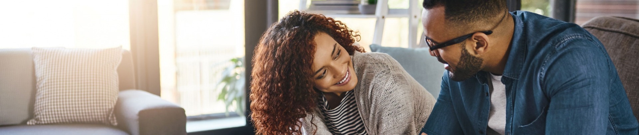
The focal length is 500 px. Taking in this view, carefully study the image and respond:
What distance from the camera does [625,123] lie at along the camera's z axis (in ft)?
3.65

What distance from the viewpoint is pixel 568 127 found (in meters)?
0.98

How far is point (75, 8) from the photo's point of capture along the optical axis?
8.51ft

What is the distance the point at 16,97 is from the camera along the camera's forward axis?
2.13 meters

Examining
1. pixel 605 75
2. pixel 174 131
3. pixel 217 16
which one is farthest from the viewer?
pixel 217 16

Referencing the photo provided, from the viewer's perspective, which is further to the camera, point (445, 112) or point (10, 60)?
point (10, 60)

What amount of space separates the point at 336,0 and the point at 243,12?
0.65 metres

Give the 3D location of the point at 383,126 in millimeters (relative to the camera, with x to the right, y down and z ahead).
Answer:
(193, 178, 1511)

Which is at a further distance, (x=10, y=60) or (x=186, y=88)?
(x=186, y=88)

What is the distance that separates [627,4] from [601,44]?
2350 mm

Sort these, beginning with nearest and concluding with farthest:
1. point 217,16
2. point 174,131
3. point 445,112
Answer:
point 445,112 < point 174,131 < point 217,16

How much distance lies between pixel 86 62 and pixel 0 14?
648 millimetres

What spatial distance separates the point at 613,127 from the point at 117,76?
1.97 metres

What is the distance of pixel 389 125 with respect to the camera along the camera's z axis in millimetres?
1500

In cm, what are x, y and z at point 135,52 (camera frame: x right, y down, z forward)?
(-98, -8, 269)

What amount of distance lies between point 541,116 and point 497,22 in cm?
23

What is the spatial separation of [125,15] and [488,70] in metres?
2.06

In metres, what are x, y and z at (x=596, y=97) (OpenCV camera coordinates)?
(0.53, 0.06, 0.96)

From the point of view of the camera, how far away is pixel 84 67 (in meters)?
2.19

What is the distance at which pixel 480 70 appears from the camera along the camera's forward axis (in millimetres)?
1248

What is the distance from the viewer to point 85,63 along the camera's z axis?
2.20m

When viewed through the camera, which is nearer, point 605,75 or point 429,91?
point 605,75

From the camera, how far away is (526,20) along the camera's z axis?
116cm
